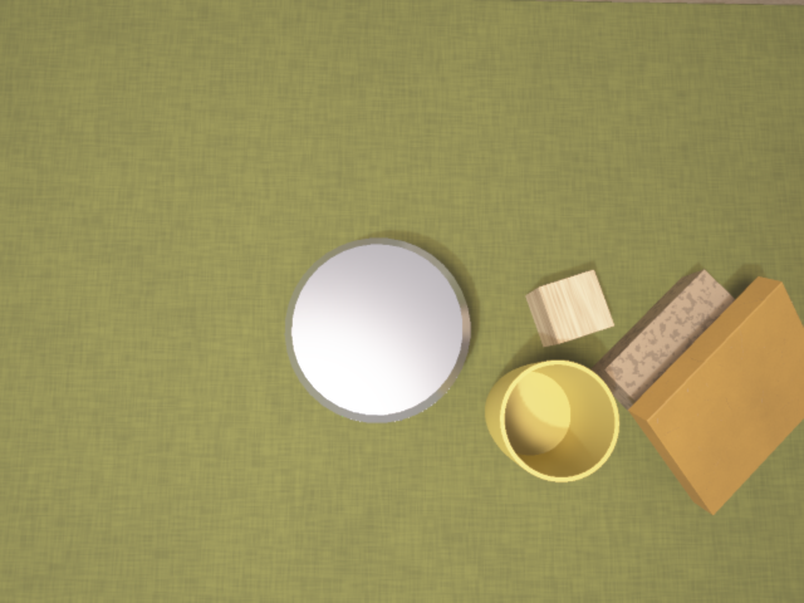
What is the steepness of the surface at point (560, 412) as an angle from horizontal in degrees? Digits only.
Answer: 0
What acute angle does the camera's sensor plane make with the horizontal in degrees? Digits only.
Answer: 8
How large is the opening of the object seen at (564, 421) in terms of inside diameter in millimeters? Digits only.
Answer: 45
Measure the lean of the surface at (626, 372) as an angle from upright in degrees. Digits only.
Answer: 90
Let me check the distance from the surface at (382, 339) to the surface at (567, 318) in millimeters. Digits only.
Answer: 87
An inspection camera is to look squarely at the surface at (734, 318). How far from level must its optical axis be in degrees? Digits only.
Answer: 29
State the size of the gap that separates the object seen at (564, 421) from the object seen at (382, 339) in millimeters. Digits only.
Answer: 18
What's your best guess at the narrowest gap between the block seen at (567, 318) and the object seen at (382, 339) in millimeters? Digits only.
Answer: 35
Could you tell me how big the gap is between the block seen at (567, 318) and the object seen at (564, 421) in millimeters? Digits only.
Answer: 11
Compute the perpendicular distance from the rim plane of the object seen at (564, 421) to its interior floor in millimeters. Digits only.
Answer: 53
